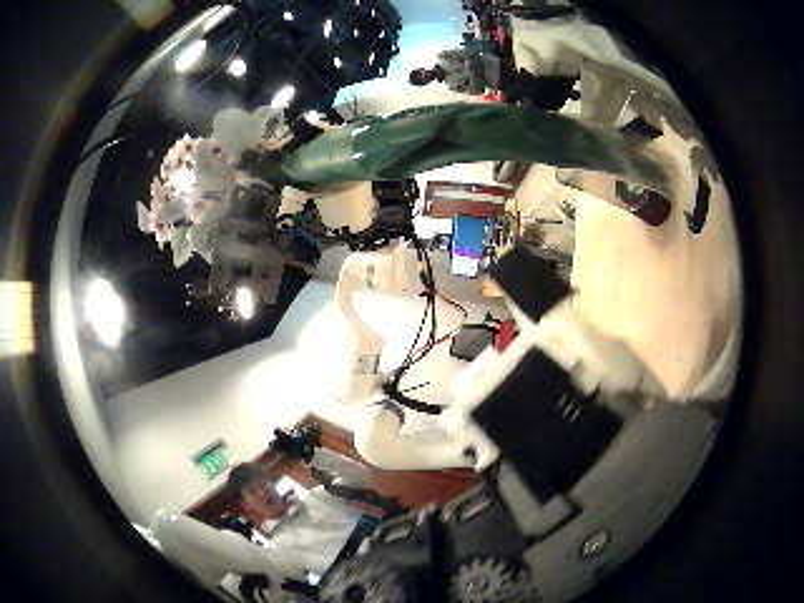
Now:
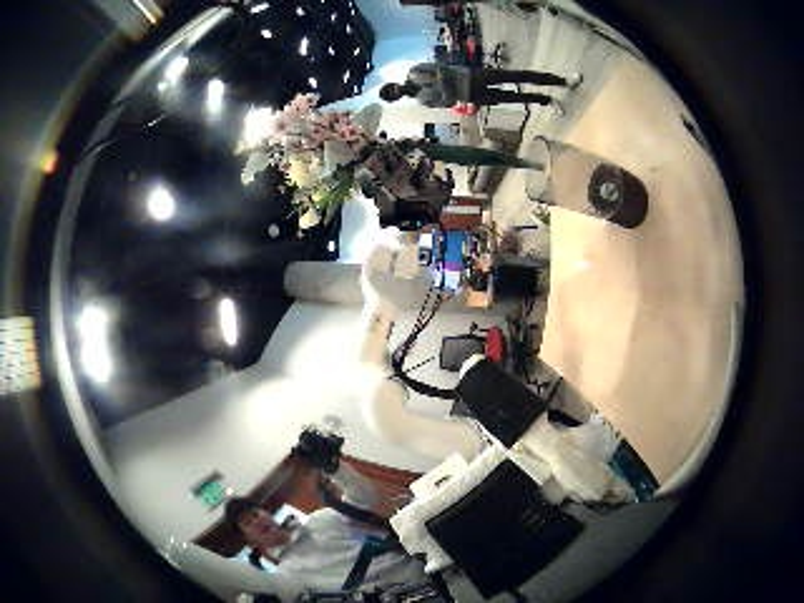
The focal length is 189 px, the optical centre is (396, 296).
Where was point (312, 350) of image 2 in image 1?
[326, 327]
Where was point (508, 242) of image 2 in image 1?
[531, 233]
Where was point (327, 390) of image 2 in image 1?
[338, 368]
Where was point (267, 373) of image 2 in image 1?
[280, 347]
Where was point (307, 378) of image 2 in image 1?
[319, 354]
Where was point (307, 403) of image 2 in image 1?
[317, 378]
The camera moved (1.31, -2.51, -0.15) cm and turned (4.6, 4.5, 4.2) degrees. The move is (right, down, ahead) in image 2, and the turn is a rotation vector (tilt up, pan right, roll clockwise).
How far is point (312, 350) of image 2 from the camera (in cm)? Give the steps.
In image 1: (326, 327)
Lens distortion: small
Without the rotation = (326, 327) rotated by (-4.6, -4.5, -4.2) degrees = (310, 350)
Disparity in x = 310 - 312 = -2 px, too small to triangulate
Depth ≈ 245.6 cm
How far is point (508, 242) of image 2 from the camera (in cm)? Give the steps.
In image 1: (531, 233)
Lens distortion: too large to triangulate
Depth ≈ 234.0 cm
